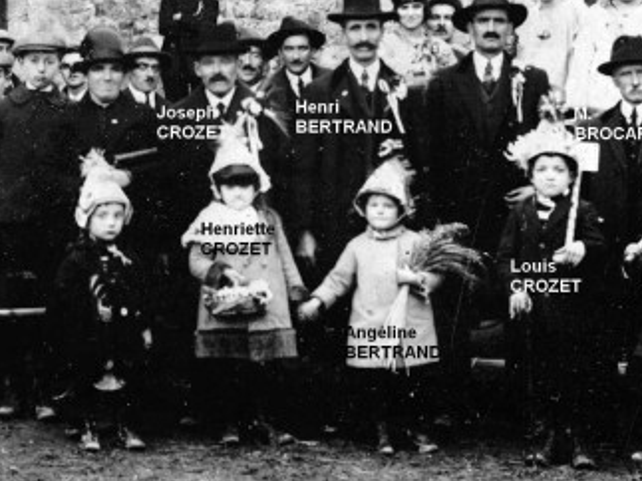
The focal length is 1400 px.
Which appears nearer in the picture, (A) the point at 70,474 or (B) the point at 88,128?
(A) the point at 70,474

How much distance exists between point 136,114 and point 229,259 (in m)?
1.24

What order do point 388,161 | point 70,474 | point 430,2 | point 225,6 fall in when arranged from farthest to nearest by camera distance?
1. point 225,6
2. point 430,2
3. point 388,161
4. point 70,474

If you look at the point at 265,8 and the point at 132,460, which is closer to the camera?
the point at 132,460

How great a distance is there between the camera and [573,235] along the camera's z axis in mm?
7064

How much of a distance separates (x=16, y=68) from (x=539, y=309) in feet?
13.5

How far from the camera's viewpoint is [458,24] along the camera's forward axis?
8.70 m

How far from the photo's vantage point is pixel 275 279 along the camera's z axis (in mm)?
7218

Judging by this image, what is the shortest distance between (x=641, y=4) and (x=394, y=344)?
315 centimetres

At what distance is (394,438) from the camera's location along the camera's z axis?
7270 mm

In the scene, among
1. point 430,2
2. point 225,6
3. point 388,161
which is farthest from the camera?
point 225,6

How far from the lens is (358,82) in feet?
26.8

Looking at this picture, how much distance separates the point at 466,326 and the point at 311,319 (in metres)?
0.81

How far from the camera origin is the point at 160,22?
11.9 metres

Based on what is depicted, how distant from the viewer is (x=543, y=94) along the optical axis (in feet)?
26.3

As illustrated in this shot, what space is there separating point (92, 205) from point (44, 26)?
6.15 meters

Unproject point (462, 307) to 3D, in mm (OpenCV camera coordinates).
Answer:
(736, 346, 7299)

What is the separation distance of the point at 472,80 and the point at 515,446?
7.03 ft

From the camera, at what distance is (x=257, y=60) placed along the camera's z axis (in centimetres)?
937

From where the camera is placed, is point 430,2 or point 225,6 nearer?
point 430,2

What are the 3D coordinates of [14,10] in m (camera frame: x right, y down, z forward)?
(-2.83, -2.12, 12.89)

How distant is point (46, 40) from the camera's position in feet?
29.3

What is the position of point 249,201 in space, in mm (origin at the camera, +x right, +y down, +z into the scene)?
(-374, -204, 7329)
